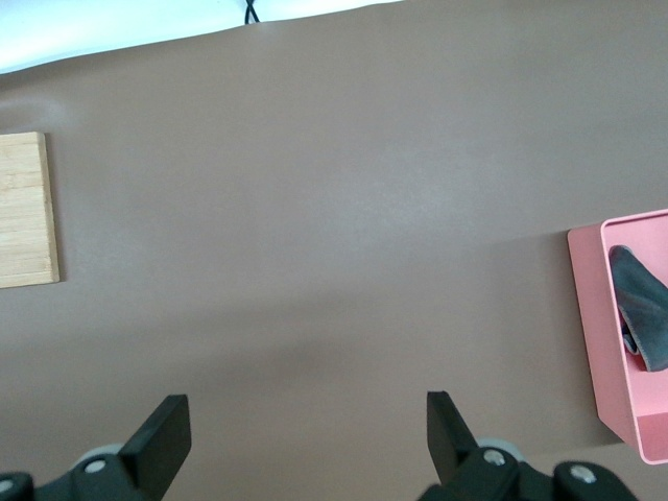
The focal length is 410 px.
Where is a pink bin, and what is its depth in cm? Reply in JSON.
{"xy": [627, 404], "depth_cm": 52.7}
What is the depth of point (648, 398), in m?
0.613
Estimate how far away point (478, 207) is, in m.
0.620
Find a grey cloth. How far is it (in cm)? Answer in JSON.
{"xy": [641, 292], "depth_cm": 59.3}
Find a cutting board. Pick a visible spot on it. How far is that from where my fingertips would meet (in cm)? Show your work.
Where the fingertips would meet: pixel (309, 399), depth ≈ 16.4 cm
Cutting board: pixel (28, 260), depth ≈ 62.9 cm
Ahead = object depth - fingertip depth = 62.9 - 16.4 = 46.5 cm
Right of the fingertips ≈ -47.3 cm
Down from the fingertips ≈ -4.7 cm
Straight-line distance = sqrt(ahead^2 + right^2 + down^2) = sqrt(46.5^2 + (-47.3)^2 + (-4.7)^2) = 66.5 cm
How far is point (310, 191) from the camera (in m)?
0.630
